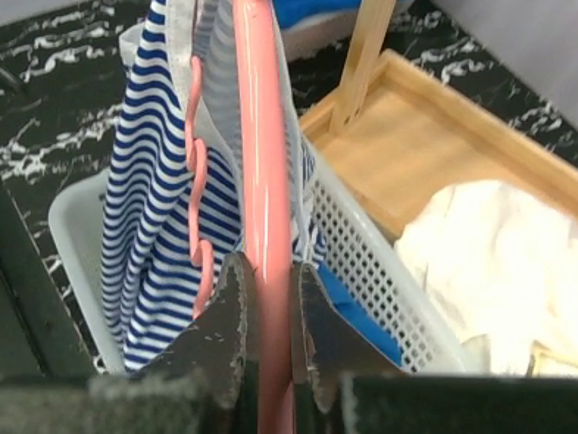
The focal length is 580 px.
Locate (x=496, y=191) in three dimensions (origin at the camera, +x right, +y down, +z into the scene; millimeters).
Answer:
(227, -28, 630)

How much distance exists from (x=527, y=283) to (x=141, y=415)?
1.838 ft

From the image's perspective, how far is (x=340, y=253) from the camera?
0.579 meters

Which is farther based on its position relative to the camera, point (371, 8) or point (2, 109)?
point (2, 109)

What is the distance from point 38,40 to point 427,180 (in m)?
0.554

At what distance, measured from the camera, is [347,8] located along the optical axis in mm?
716

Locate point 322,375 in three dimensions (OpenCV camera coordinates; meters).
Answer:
(0.004, 0.021, 0.077)

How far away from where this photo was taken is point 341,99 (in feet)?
2.278

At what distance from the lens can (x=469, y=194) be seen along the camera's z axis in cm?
63.5

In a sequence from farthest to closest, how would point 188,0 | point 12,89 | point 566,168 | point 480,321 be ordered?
1. point 566,168
2. point 480,321
3. point 12,89
4. point 188,0

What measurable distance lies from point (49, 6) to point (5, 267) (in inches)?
16.51

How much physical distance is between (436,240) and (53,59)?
54.8 centimetres

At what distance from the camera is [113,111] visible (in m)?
0.725

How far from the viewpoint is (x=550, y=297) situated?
1.802 ft

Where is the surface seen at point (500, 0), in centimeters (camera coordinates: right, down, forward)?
(30.6, -31.3, 81.9)

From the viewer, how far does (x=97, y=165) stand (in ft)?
2.222

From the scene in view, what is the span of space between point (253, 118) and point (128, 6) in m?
0.782

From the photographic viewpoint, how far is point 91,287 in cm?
49.1

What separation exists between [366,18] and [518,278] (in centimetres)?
30.1

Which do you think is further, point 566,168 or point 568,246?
point 566,168

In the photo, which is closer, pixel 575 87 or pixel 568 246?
pixel 568 246

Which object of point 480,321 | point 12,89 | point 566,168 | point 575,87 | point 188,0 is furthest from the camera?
point 575,87

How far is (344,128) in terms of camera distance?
0.738 metres
